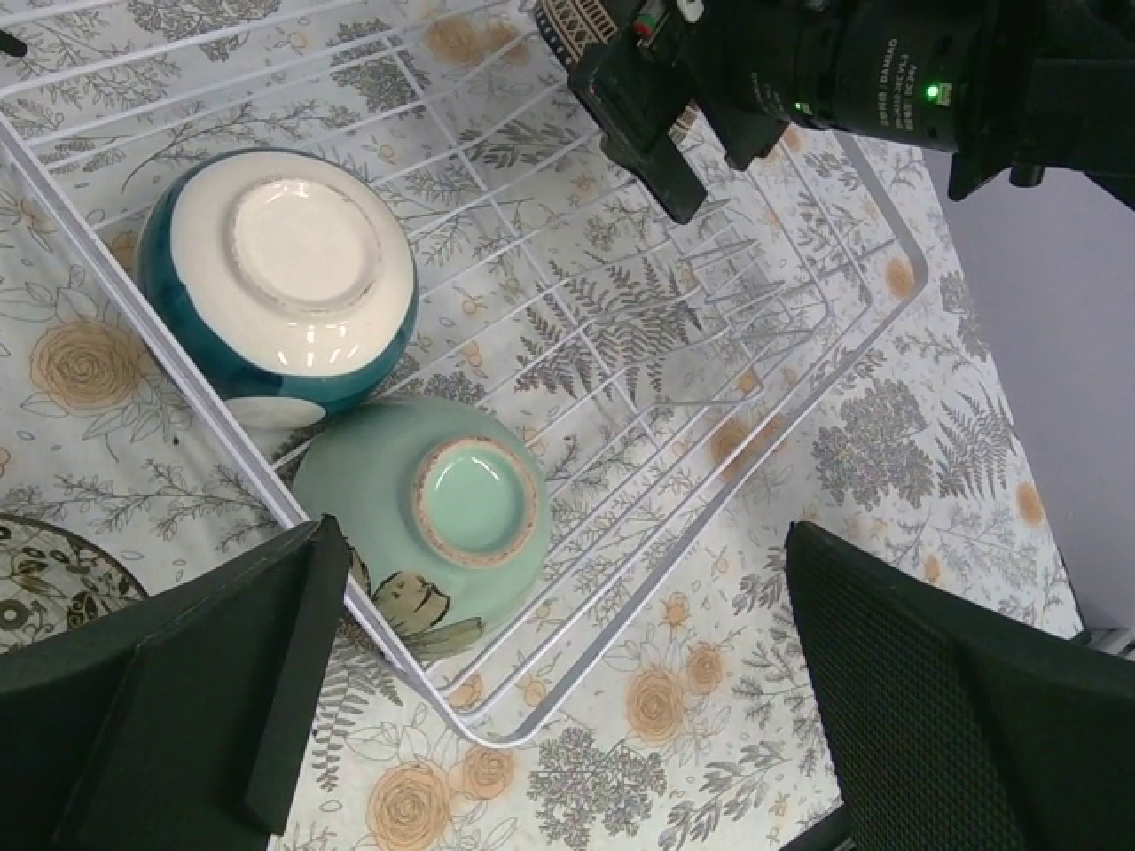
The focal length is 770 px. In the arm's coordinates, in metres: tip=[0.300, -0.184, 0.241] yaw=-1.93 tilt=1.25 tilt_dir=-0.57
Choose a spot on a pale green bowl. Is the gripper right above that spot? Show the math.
Pale green bowl: at (437, 513)
Where the gripper would land: (286, 612)
Gap right in the picture ≈ 0.032 m
Gap up in the picture ≈ 0.033 m
Picture right, in the arm's axes = (cos(yaw), sin(yaw)) = (cos(-1.93), sin(-1.93)) = (-0.352, -0.936)
Picture up, in the arm's axes = (-sin(yaw), cos(yaw)) = (0.936, -0.352)
Move = gap right * picture right + gap up * picture up = 0.032 * (-0.352, -0.936) + 0.033 * (0.936, -0.352) = (0.020, -0.042) m
New position = tip + move = (0.300, -0.184) + (0.020, -0.042) = (0.320, -0.226) m
Length of the move = sqrt(0.020^2 + (-0.042)^2) = 0.047 m
Lined up (within 0.02 m)? 0.047 >= 0.02, so no
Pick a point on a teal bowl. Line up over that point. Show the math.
Teal bowl: at (273, 275)
Where the gripper would land: (286, 612)
Gap right in the picture ≈ -0.038 m
Gap up in the picture ≈ 0.112 m
Picture right, in the arm's axes = (cos(yaw), sin(yaw)) = (cos(-1.93), sin(-1.93)) = (-0.352, -0.936)
Picture up, in the arm's axes = (-sin(yaw), cos(yaw)) = (0.936, -0.352)
Move = gap right * picture right + gap up * picture up = -0.038 * (-0.352, -0.936) + 0.112 * (0.936, -0.352) = (0.118, -0.004) m
New position = tip + move = (0.300, -0.184) + (0.118, -0.004) = (0.418, -0.188) m
Length of the move = sqrt(0.118^2 + (-0.004)^2) = 0.118 m
Lined up already (within 0.02 m)? 0.118 >= 0.02, so no
